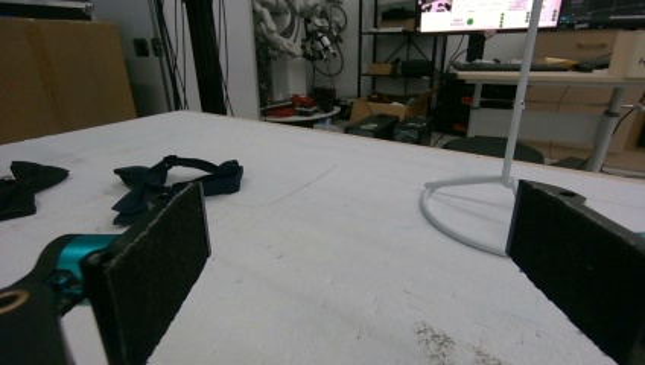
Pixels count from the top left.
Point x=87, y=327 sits 170 mm from the camera.
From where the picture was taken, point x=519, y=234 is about 90 mm away.
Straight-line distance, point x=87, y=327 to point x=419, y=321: 172 mm.
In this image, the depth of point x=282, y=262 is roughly 218 mm.
